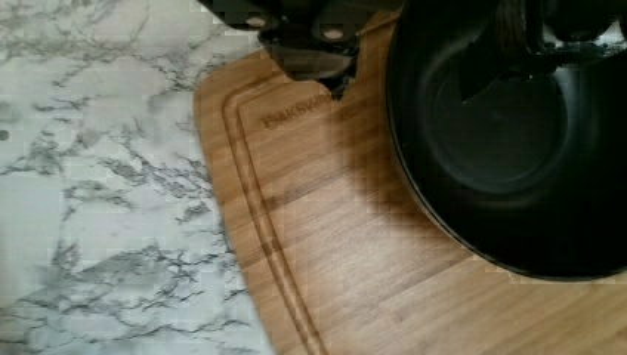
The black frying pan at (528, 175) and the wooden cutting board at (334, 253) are 124 millimeters apart.
